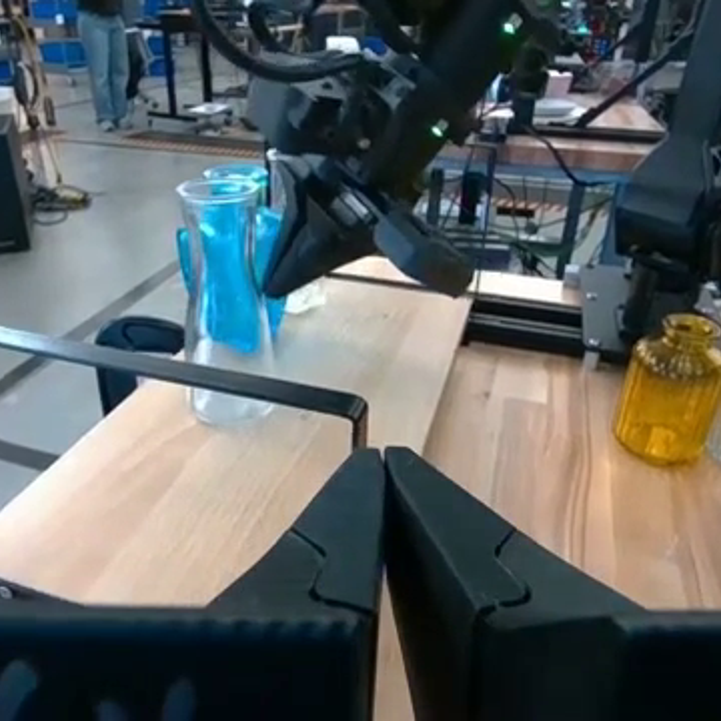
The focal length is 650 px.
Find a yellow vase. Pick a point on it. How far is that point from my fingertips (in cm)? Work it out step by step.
Where the fingertips would meet: pixel (389, 479), depth ≈ 11.0 cm
Yellow vase: pixel (673, 389), depth ≈ 43.1 cm
Ahead = object depth − fingertip depth = 43.1 − 11.0 = 32.1 cm
Right of the fingertips ≈ 22.1 cm
Down from the fingertips ≈ -0.4 cm
Total distance = √(ahead² + right² + down²) = √(32.1² + 22.1² + (-0.4)²) = 39.0 cm
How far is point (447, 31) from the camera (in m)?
0.315
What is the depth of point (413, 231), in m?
0.315
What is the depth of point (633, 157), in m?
1.403
